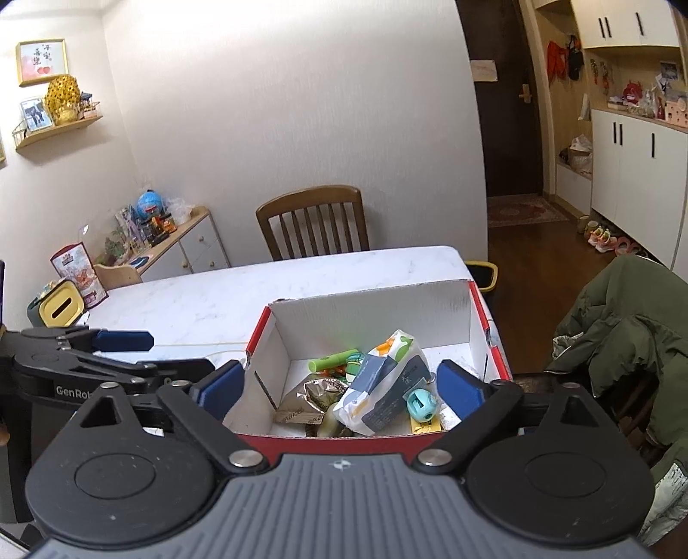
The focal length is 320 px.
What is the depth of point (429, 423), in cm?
30.8
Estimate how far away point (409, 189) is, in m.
1.327
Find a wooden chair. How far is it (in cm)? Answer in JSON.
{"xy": [314, 222], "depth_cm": 137.6}
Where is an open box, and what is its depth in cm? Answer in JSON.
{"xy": [476, 315], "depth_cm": 35.3}
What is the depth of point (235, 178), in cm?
136.4
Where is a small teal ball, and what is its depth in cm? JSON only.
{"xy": [422, 404], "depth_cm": 31.3}
